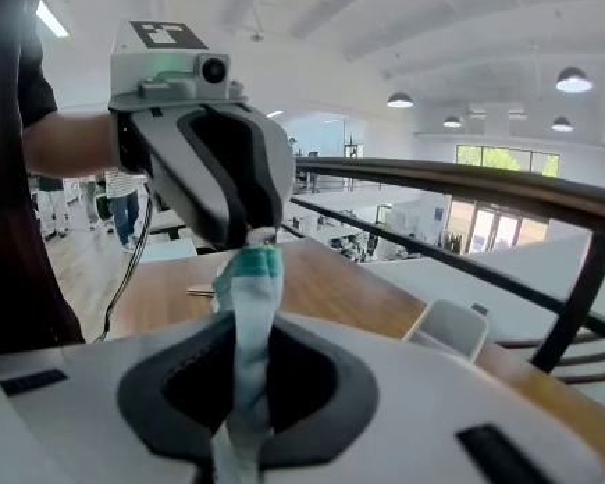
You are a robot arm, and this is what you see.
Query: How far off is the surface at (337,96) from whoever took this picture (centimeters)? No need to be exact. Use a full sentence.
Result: The range from the camera to the surface at (337,96) is 442 cm.
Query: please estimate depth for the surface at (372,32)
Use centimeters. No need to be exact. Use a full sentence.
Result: Looking through the camera, the surface at (372,32) is about 295 cm away.
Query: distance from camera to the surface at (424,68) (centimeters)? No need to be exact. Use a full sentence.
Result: Measured from the camera, the surface at (424,68) is 393 cm away.
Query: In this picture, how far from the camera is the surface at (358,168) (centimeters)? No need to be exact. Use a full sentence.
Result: The camera sees the surface at (358,168) at a depth of 69 cm.
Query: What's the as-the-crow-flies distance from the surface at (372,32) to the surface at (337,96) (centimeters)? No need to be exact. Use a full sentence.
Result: The straight-line distance between the surface at (372,32) and the surface at (337,96) is 169 cm.
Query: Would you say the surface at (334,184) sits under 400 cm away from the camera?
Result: no
